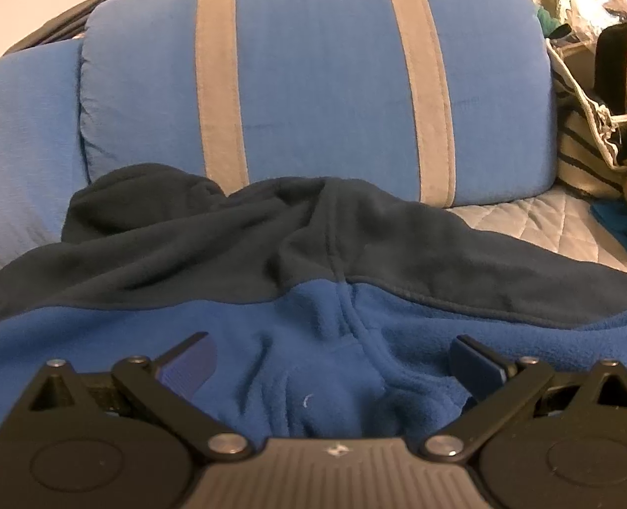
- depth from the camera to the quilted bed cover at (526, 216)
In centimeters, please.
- 36 centimeters.
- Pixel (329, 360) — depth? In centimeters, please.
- 21 centimeters.
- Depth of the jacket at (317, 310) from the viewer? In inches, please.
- 10 inches.
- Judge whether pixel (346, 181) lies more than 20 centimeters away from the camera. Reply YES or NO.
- YES.
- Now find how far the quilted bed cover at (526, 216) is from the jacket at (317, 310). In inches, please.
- 11 inches.
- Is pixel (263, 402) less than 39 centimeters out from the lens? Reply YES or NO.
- YES.
